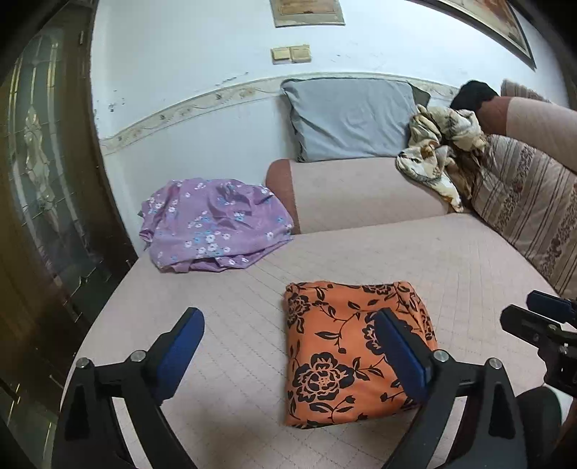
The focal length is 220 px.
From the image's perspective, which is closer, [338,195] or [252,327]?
[252,327]

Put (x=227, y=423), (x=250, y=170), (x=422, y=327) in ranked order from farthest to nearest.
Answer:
(x=250, y=170)
(x=422, y=327)
(x=227, y=423)

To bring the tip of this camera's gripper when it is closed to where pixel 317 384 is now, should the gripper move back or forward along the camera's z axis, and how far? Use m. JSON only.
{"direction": "forward", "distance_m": 0.104}

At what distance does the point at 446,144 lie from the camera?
0.648 metres

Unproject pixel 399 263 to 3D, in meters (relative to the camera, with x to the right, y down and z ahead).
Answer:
(0.291, 0.044, 0.514)

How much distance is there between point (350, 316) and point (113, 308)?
2.089 feet

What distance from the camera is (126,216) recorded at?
985 millimetres

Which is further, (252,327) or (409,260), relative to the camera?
(409,260)

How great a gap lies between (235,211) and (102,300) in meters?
0.817

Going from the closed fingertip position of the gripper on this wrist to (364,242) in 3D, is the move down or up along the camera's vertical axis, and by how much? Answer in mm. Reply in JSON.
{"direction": "up", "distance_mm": 46}

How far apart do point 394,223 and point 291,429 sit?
70.9 centimetres

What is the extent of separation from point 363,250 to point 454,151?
59.9cm

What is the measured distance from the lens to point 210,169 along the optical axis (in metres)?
0.947

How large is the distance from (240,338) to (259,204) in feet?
1.522

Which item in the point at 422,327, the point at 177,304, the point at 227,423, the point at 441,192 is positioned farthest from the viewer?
the point at 441,192

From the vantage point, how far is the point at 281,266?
1.908ft

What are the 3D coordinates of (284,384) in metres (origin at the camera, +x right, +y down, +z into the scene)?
(-0.003, 0.212, 0.293)

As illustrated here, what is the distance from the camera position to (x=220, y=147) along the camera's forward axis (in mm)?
897

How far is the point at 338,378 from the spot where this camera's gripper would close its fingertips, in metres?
0.184

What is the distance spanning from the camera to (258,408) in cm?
25.6

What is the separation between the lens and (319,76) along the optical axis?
28.57 inches

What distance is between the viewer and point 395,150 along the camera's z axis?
2.517 ft

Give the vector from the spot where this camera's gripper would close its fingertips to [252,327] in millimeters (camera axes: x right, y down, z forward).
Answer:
(-67, 124, 276)

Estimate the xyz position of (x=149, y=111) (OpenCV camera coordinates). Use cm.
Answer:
(-67.2, -65.9, 77.5)

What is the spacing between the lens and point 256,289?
1.676 feet

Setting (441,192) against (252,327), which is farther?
(441,192)

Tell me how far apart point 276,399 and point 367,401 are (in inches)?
5.28
